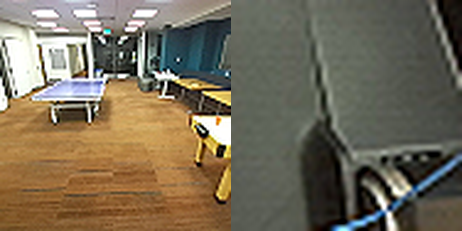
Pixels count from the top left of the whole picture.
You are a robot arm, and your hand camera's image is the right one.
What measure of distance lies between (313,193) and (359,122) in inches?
4.09

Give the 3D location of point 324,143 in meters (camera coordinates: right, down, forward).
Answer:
(-0.022, 0.026, 0.430)

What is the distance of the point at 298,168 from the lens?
0.416 metres

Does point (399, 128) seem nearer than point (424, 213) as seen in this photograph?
No

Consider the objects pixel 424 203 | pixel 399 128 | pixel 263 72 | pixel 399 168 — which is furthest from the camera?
pixel 399 128

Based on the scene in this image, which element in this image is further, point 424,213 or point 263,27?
point 263,27

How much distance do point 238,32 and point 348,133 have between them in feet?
0.495

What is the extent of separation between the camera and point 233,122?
413 mm

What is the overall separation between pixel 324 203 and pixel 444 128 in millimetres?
182

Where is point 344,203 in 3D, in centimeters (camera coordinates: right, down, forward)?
(-0.3, 8.0, 41.5)

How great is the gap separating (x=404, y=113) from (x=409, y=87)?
0.032 meters

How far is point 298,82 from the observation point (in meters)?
0.443

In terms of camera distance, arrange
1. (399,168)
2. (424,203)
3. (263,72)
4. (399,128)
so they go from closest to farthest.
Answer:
(424,203)
(399,168)
(263,72)
(399,128)

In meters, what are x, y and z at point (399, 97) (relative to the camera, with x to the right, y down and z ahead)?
(0.057, -0.019, 0.513)

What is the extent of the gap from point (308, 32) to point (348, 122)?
0.335ft

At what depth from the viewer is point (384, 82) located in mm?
513

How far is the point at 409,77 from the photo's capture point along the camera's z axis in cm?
52.8

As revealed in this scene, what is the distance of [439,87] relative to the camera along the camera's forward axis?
538 millimetres

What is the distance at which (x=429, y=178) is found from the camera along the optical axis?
0.354m

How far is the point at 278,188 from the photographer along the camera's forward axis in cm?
40.6

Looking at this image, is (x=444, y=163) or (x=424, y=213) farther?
(x=444, y=163)

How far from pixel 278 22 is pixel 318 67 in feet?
0.219

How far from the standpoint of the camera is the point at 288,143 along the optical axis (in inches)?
16.59
